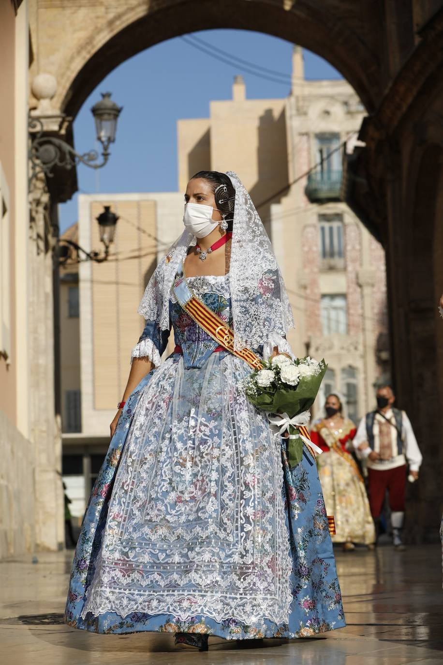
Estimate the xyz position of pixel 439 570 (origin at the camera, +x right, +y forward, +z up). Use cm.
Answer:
(163, 891, -178)

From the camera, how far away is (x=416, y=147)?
16266mm

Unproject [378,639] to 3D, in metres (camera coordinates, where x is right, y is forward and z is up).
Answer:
(0.62, 4.67, -1.20)

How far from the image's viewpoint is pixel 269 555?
183 inches

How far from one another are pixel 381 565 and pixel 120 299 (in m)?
38.1

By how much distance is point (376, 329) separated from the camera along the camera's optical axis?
49031 millimetres

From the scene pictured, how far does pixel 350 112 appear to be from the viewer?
167 feet

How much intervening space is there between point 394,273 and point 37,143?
18.2ft

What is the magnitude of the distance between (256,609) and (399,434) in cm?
948

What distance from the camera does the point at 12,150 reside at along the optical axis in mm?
14750

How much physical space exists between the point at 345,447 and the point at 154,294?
30.3 ft

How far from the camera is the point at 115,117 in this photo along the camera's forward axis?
1560 cm

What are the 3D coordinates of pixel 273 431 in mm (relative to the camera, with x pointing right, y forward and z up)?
(214, 4957, -411)

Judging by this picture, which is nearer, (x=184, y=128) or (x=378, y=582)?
(x=378, y=582)

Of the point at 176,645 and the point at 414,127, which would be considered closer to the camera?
the point at 176,645

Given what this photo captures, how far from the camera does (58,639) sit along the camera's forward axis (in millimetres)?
4910

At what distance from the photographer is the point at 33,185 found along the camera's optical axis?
1703 cm

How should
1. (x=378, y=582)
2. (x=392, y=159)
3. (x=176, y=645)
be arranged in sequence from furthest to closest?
(x=392, y=159) → (x=378, y=582) → (x=176, y=645)

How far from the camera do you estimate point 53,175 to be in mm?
19062

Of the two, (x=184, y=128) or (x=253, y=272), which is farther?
(x=184, y=128)

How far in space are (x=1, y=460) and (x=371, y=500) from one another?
4549 millimetres

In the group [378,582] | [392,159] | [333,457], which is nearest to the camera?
[378,582]

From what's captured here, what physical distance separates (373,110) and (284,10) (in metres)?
2.05
